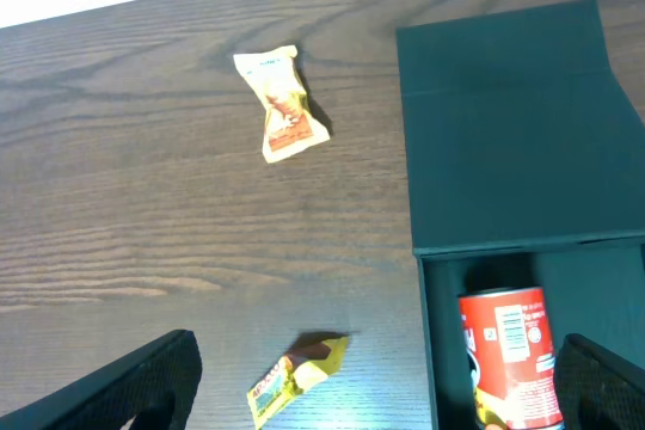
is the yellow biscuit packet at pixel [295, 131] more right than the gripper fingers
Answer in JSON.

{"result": false}

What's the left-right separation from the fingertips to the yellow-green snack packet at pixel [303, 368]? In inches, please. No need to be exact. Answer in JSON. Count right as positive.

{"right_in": -2}

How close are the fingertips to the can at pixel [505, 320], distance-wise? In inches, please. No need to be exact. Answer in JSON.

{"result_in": 8}

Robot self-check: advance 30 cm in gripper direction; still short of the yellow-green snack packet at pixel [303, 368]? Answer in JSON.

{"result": false}

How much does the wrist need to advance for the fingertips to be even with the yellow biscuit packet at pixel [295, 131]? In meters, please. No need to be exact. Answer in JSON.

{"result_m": 0.30}

